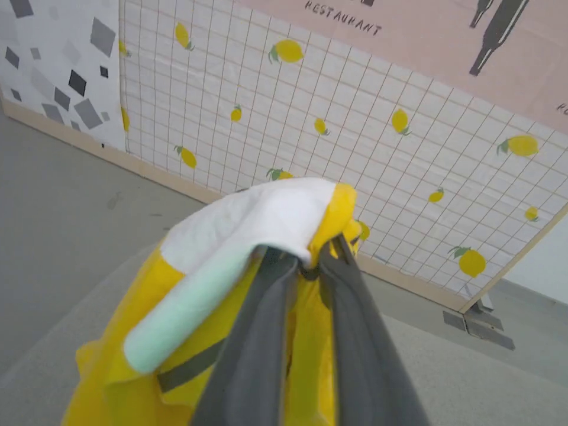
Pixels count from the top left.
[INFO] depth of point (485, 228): 76 centimetres
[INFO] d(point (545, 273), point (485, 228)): 48 centimetres
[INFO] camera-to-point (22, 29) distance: 85 centimetres
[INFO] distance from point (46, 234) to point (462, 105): 110 centimetres
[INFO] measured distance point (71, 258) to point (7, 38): 76 centimetres
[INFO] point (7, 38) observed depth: 88 centimetres
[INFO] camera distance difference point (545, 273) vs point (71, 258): 22 centimetres
